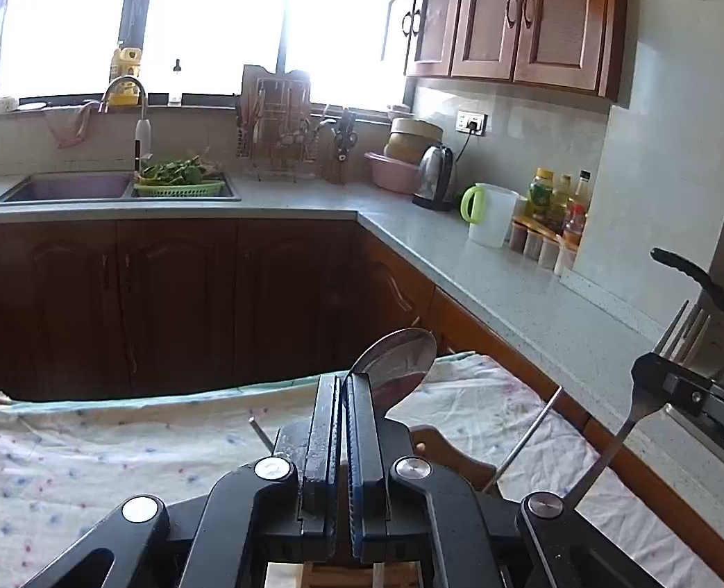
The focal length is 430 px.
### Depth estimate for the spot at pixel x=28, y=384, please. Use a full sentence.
The estimated depth of the spot at pixel x=28, y=384 from the camera is 107.4 centimeters.

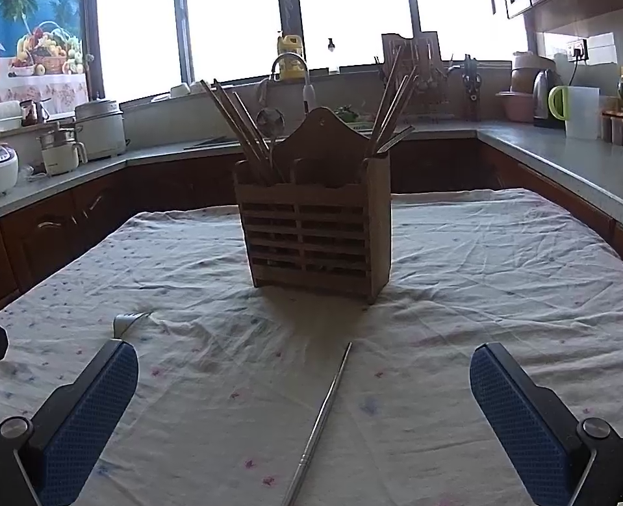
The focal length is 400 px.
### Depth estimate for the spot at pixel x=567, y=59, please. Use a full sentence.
The estimated depth of the spot at pixel x=567, y=59 from the camera is 137.5 centimeters.

